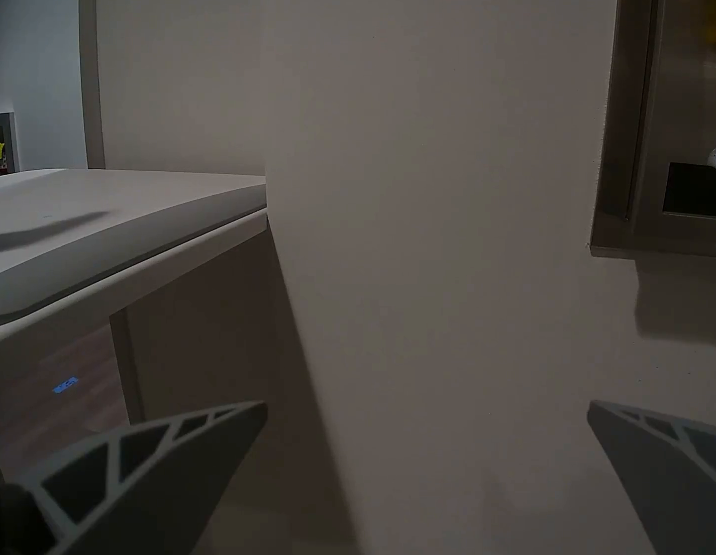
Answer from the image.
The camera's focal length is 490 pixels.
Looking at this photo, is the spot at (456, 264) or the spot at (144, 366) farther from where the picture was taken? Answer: the spot at (144, 366)
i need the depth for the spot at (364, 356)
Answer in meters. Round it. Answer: 0.46 m
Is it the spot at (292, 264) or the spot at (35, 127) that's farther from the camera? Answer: the spot at (35, 127)
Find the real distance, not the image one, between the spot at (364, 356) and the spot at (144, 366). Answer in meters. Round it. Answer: 0.62 m
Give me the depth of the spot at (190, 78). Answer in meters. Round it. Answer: 0.71 m
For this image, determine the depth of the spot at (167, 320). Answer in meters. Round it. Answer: 0.86 m
